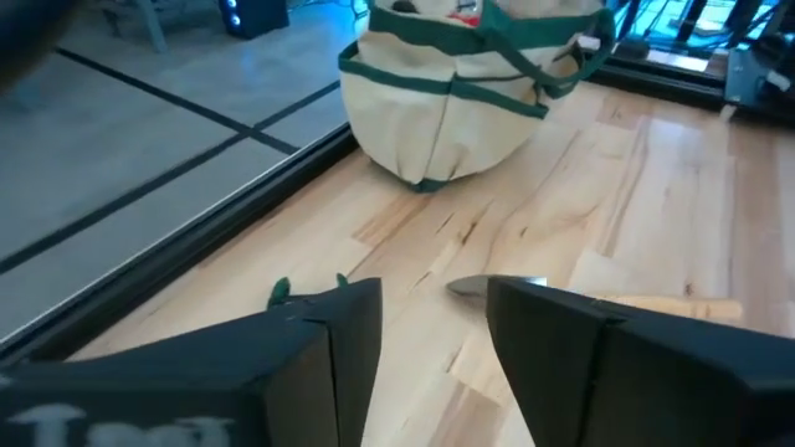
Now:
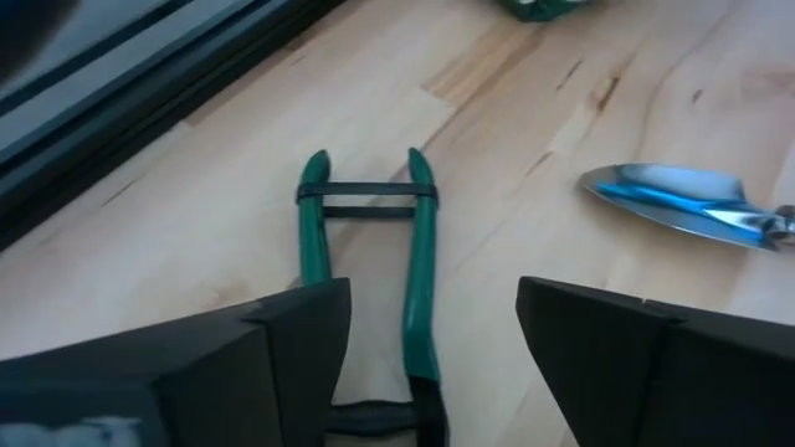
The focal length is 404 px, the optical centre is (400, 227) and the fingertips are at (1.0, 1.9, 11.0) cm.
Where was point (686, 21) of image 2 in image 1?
[519, 187]
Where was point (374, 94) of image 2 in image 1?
[320, 243]
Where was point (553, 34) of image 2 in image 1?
[435, 199]
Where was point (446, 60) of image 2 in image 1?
[367, 219]
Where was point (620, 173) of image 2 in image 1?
[470, 281]
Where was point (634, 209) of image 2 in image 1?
[480, 302]
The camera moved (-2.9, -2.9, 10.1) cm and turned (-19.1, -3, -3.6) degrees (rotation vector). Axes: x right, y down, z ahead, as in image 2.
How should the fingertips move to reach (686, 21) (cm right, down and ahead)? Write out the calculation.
In image 1: (519, 187)
Lens distortion: small
Corrected for the turn = (519, 187) rotated by (19.1, 3, 3.6) degrees = (562, 48)
Parallax in x = 562 − 686 = -124 px
Pixels from centre = 562 − 400 = 162 px
Depth = (focal length × move right − pixels from centre × move ahead) ÷ parallax = (404 × (-2.9) − 162 × 10.1) ÷ (-124) = (-1171.6 − 1636.2) ÷ (-124) = -2807.8 ÷ (-124) = 22.6 cm
Right of the camera ≈ 16.2 cm
Down from the camera ≈ -11.6 cm
From the fingertips = (right, down, depth) − fingertips = (16.2, -11.6, 22.6) − (1.0, 1.9, 11.0) = (15.2, -13.5, 11.6) cm
Is that point where the fingertips would close? no
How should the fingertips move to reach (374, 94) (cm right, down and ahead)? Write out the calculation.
In image 1: (320, 243)
Lens distortion: small
Corrected for the turn = (320, 243) rotated by (19.1, 3, 3.6) degrees = (342, 101)
Parallax in x = 342 − 374 = -32 px
Pixels from centre = 342 − 400 = -58 px
Depth = (focal length × move right − pixels from centre × move ahead) ÷ parallax = (404 × (-2.9) − (-58) × 10.1) ÷ (-32) = (-1171.6 − (-585.8)) ÷ (-32) = -585.8 ÷ (-32) = 18.3 cm
Right of the camera = (x − centre x) × depth ÷ focal length = (374 − 400) × 18.3 ÷ 404 = -1.2 cm
Down from the camera = (y − centre y) × depth ÷ focal length = (94 − 227) × 18.3 ÷ 404 = -6.0 cm
From the fingertips = (right, down, depth) − fingertips = (-1.2, -6.0, 18.3) − (1.0, 1.9, 11.0) = (-2.2, -7.9, 7.3) cm
Is that point where the fingertips would close? no
